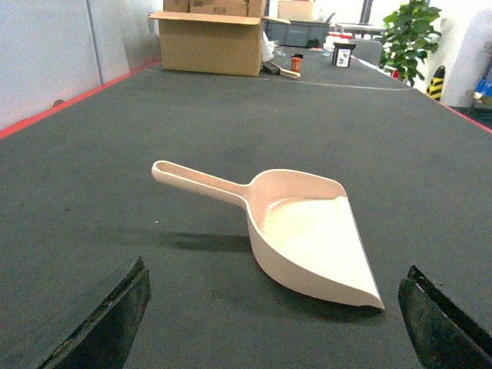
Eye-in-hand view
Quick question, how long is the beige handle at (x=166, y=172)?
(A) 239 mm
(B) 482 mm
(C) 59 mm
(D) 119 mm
D
